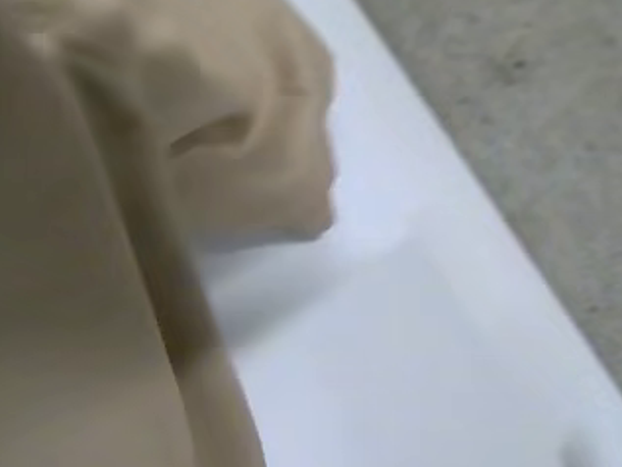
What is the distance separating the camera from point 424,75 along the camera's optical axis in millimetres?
611

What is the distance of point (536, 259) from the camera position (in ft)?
1.98

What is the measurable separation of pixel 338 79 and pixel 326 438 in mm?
268

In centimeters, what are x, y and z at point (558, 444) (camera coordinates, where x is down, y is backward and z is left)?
(12.1, -45.1, -14.3)

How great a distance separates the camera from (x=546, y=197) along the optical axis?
1.941 ft

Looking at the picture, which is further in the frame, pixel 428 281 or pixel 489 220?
pixel 489 220

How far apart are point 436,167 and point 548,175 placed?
0.10 metres

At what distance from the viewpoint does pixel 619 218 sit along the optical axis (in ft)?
1.88

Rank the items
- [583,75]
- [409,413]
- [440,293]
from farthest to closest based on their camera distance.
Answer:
[583,75] → [440,293] → [409,413]

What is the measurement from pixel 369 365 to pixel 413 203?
16.0 centimetres

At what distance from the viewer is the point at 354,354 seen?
1.111 feet

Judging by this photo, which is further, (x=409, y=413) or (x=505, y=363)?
(x=505, y=363)

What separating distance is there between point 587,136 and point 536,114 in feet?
0.13

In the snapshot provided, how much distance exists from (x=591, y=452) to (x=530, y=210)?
0.630 ft

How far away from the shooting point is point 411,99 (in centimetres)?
59.4

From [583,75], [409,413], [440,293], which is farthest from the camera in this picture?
[583,75]

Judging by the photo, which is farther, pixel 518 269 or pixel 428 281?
pixel 518 269

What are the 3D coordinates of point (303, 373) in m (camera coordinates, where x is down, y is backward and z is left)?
(0.054, -0.305, 0.003)

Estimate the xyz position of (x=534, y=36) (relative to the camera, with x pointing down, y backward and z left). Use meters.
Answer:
(-0.148, -0.569, -0.168)

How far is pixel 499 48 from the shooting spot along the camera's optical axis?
0.58m

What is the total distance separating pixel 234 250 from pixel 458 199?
272 mm

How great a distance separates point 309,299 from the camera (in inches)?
13.11

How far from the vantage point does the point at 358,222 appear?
1.337 ft
